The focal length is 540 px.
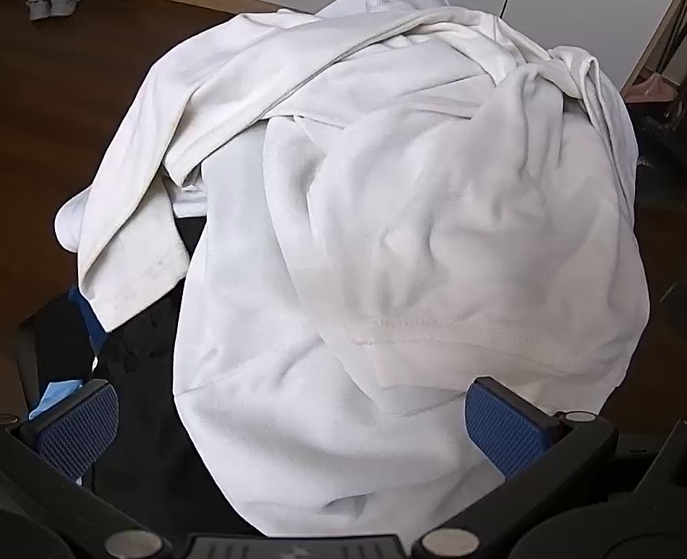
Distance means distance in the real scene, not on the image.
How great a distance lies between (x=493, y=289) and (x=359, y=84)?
0.114 metres

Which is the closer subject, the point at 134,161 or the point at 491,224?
the point at 491,224

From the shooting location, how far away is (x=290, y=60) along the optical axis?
9.69 inches

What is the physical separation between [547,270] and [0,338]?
1.210 metres

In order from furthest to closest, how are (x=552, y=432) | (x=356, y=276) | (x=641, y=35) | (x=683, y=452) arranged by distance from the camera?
(x=641, y=35) > (x=356, y=276) > (x=552, y=432) > (x=683, y=452)

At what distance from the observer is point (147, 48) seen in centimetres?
147.3

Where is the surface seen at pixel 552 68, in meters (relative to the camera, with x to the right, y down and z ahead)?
(0.108, -0.105, 0.249)

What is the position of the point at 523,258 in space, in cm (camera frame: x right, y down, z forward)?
(7.4, -0.8, 21.6)

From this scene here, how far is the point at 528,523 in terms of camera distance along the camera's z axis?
6.9 cm

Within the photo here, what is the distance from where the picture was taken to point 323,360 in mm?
257

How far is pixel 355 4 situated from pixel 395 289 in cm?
25.2

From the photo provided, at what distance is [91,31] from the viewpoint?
1494 millimetres

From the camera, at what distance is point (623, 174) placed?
0.284 meters

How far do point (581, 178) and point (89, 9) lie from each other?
72.36 inches

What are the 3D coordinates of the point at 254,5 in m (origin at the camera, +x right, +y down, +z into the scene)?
(-0.258, -0.833, 1.502)

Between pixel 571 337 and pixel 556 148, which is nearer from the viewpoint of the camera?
pixel 571 337

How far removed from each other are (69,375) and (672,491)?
655 mm

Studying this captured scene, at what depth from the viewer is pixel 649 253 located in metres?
1.322

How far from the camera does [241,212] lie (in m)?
0.251

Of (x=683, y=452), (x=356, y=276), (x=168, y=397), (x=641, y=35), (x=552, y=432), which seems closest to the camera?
(x=683, y=452)

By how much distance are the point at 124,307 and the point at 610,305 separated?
0.902 feet

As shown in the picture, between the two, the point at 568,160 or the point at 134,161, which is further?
the point at 134,161

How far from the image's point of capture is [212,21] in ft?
5.054
